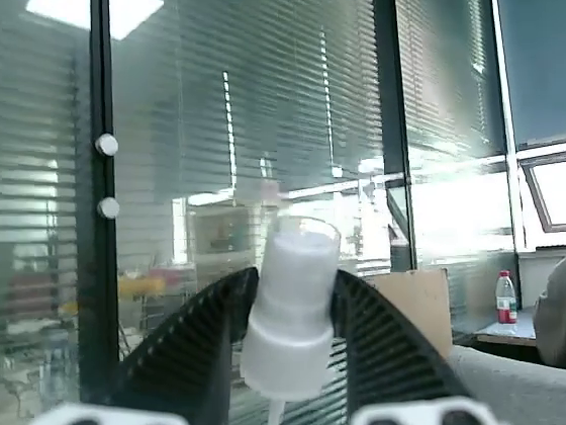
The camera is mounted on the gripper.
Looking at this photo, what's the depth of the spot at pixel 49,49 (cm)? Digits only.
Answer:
67.0
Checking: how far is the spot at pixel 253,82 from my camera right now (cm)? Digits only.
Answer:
94.7
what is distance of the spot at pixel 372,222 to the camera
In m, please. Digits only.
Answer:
1.209
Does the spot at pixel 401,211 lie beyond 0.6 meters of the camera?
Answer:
yes
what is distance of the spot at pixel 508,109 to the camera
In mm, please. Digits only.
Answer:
2071
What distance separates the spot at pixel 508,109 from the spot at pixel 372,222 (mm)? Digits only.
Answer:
1278
